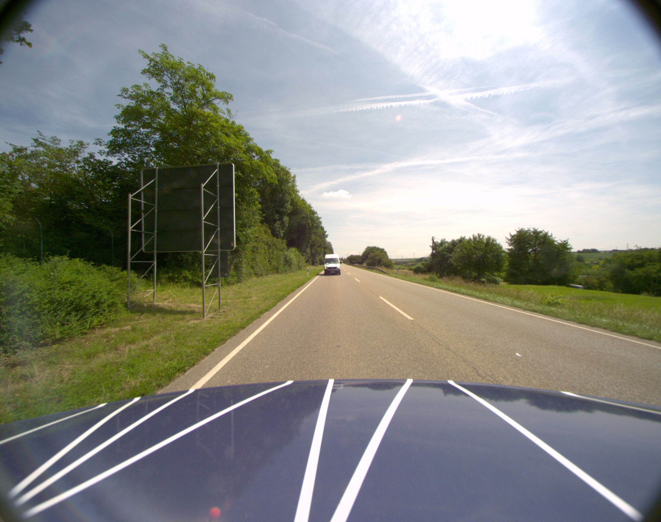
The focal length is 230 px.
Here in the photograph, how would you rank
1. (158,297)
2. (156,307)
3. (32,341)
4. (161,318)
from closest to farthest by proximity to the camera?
(32,341)
(161,318)
(156,307)
(158,297)

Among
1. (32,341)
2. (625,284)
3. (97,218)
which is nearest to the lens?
(32,341)

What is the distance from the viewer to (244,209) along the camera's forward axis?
1725 centimetres

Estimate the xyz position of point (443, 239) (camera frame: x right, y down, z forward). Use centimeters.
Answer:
(2593, -543, 5368)

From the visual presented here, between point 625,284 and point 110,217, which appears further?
point 625,284

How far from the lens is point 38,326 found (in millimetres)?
4342

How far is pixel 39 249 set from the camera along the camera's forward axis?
902 centimetres

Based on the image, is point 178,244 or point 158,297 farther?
point 158,297

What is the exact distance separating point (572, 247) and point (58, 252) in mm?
73523

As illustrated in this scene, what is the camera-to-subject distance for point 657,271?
50.8m

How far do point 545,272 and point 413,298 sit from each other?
5870 centimetres

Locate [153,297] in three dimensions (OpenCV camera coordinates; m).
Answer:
(-7.03, 1.35, 9.14)

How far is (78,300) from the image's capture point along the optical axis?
4908mm

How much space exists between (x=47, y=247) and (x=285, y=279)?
14.5 m

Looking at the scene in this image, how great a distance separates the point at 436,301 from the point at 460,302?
0.98 metres

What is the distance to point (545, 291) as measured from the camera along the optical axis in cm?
3150

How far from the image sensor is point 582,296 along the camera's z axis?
2582 cm

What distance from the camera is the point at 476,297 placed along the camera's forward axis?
11152mm

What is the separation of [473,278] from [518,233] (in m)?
20.8

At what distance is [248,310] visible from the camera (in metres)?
8.50

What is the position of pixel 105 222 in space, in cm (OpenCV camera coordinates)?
(-1017, -185, 1045)

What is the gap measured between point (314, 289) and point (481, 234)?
118ft

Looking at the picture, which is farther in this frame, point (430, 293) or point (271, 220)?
point (271, 220)
